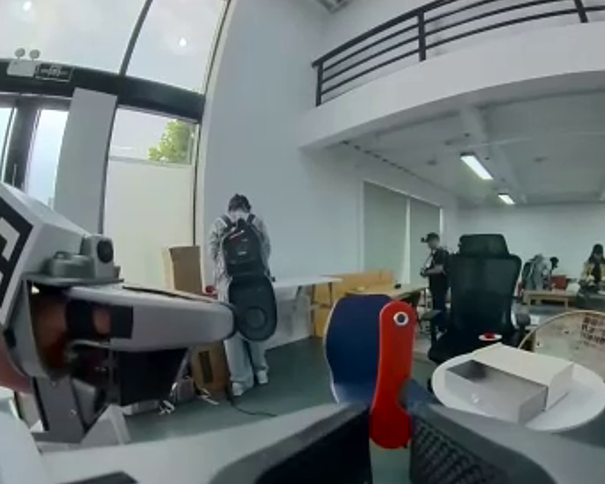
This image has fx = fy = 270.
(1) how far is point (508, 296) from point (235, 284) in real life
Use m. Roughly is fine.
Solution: That's roughly 1.81 metres.
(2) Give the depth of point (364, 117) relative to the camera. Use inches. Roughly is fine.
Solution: Depth: 104 inches.
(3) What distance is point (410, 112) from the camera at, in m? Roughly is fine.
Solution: About 2.27 metres.
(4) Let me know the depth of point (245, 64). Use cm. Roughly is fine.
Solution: The camera is 304 centimetres from point (245, 64).
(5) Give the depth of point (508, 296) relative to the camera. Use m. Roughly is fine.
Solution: Maybe 1.34 metres.
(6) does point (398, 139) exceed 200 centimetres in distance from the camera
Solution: Yep
